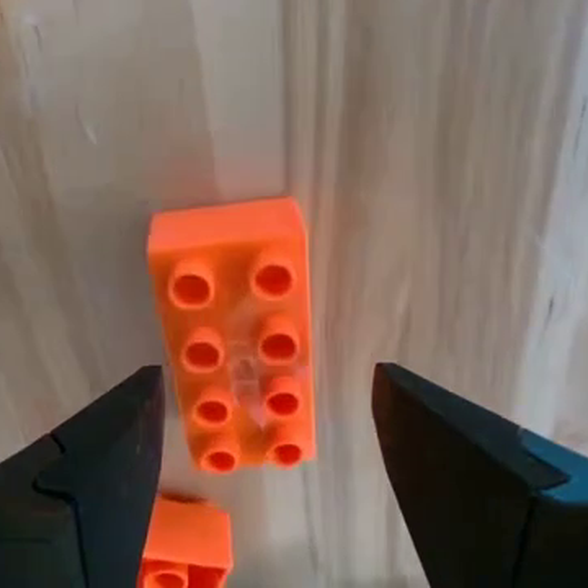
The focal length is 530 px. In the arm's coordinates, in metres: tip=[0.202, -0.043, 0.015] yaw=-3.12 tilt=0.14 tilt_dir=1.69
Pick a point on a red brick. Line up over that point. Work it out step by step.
Red brick: at (236, 334)
Going straight down, the gripper lands at: (269, 366)
Error right in the picture: about -0.008 m
Error up in the picture: about 0.008 m
Picture right, in the arm's axes = (cos(yaw), sin(yaw)) = (cos(-3.12), sin(-3.12)) = (-1.000, -0.022)
Picture up, in the arm's axes = (-sin(yaw), cos(yaw)) = (0.022, -1.000)
Move = error right * picture right + error up * picture up = -0.008 * (-1.000, -0.022) + 0.008 * (0.022, -1.000) = (0.008, -0.008) m
New position = tip + move = (0.202, -0.043) + (0.008, -0.008) = (0.210, -0.051) m
Length of the move = sqrt(0.008^2 + (-0.008)^2) = 0.011 m
Lined up before moving (within 0.02 m)? 0.011 < 0.02, so yes
